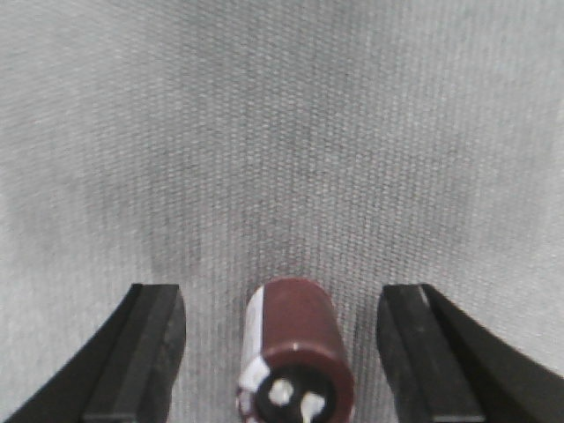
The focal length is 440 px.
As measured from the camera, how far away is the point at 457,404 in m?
0.071

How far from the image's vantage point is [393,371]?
9.4 cm

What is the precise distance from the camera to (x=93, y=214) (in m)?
0.132

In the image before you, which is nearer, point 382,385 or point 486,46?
point 486,46

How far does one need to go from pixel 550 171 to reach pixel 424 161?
3.9 centimetres

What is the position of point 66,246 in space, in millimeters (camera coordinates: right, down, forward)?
(-65, 15, 134)

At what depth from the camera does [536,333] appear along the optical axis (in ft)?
0.475

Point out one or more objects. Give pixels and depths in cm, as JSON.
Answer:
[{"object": "brown cylindrical capacitor", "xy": [298, 343], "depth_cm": 10.6}, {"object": "dark felt table", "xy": [282, 131], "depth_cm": 12.8}]

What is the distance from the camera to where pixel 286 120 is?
0.419 feet

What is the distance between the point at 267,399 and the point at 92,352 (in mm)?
45

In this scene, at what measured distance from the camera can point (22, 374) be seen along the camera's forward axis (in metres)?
0.142

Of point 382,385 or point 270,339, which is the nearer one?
point 270,339

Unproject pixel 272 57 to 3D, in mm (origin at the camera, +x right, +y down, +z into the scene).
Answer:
(-2, -40, 124)

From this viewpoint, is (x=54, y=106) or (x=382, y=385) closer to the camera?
(x=54, y=106)

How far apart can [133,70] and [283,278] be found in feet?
0.249

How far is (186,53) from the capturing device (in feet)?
0.404

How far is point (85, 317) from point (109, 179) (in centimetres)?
4.6

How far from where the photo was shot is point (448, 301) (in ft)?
0.317
